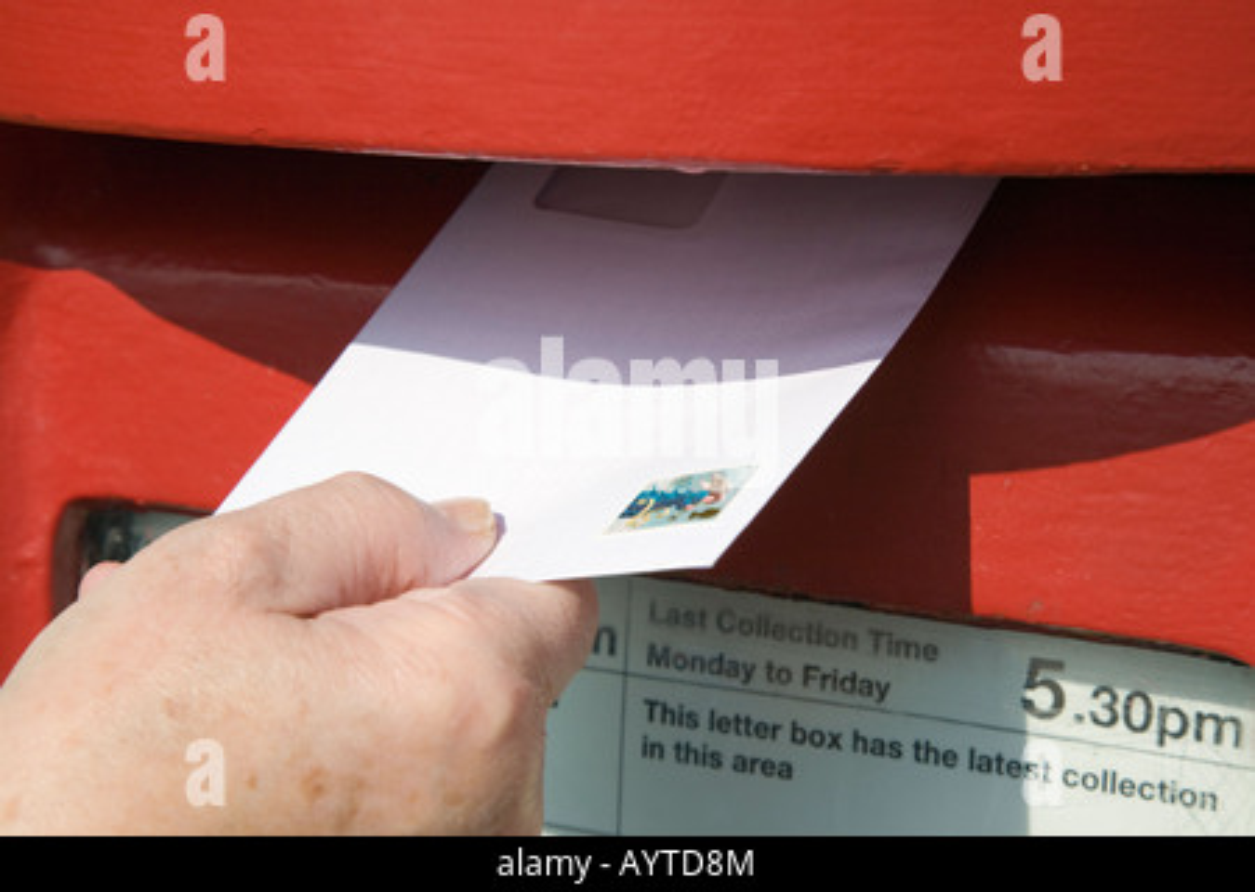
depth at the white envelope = 52 centimeters
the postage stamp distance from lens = 48 centimeters
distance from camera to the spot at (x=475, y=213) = 56 centimeters
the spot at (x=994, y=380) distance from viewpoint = 50 centimeters
